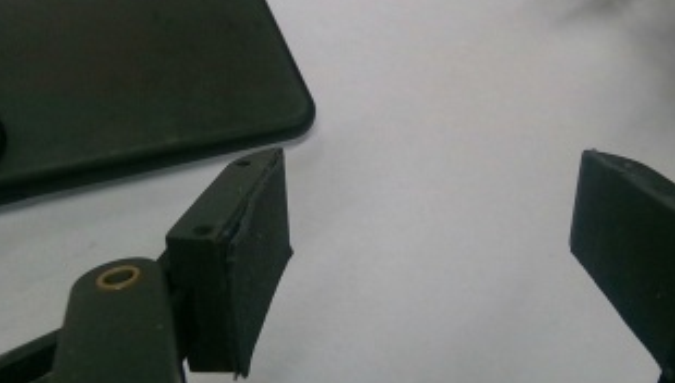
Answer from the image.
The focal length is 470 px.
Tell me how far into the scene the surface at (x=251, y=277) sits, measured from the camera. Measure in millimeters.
About 82 mm from the camera.

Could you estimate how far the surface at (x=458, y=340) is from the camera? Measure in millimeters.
Estimated at 175 mm.

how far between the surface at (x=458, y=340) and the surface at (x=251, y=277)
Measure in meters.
Estimated: 0.118 m.

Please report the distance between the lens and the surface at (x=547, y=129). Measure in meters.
About 0.240 m.

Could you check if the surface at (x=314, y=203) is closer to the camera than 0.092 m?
no

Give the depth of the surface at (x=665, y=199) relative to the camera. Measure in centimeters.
The depth is 7.5 cm.

